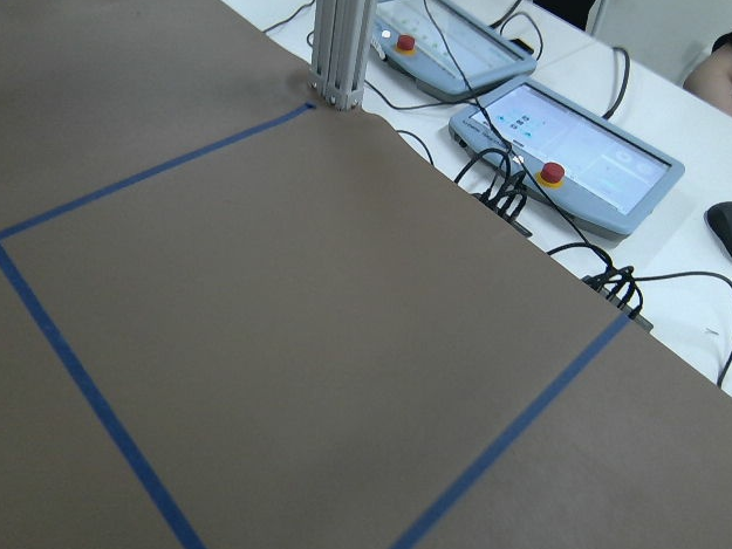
### Depth reading at pixel [285, 315]? I need it in centimetres.
44.8 cm

### Please tell me the depth of pixel [289, 436] as seen from the camera. I need it in centimetres.
38.6 cm

### Estimate the camera's range to pixel [620, 210]. I need it in centimetres.
71.0 cm

### Between pixel [289, 436] and pixel [399, 212], how far is it? I need it in centimetres.
25.5 cm

### Checking: how far is pixel [478, 50] from my camera right now? I need it in centimetres.
92.2 cm

### What's the camera's distance to pixel [399, 212]? I need it in centimetres.
54.5 cm

### How far back from the lens is pixel [178, 45]? I need it in centimetres.
66.9 cm

